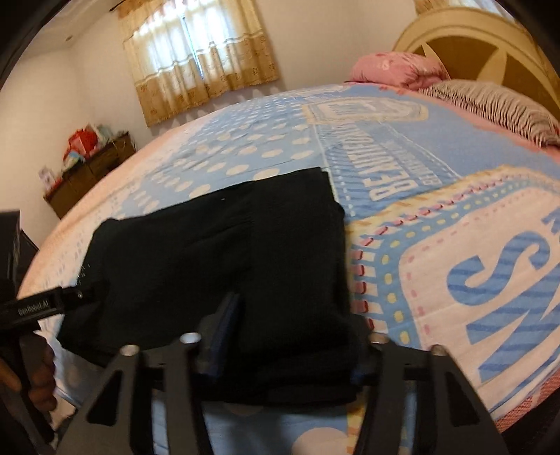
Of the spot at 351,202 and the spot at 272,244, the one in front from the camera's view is the spot at 272,244.
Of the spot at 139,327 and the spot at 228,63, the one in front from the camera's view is the spot at 139,327.
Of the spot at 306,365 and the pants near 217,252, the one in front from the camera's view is the spot at 306,365.
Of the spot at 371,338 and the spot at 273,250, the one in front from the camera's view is the spot at 371,338.
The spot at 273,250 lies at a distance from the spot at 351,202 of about 4 inches.
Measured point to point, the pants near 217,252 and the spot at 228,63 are 91 inches apart.
